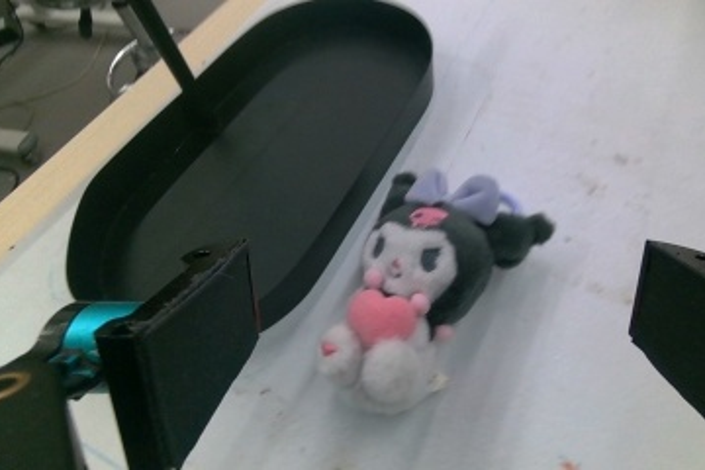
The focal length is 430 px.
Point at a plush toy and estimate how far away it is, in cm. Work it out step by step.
Position in the image: (445, 235)
Edges: (342, 390), (492, 179)
Size in the image = sqrt((492 - 342)^2 + (390 - 179)^2) = 259 px
Actual size ≈ 12.2 cm
Depth = focal length * actual size / size in the image = 430 * 12.2 / 259 = 20.3 cm
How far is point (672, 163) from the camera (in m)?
0.269
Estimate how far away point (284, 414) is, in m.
0.211
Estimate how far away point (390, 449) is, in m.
0.199
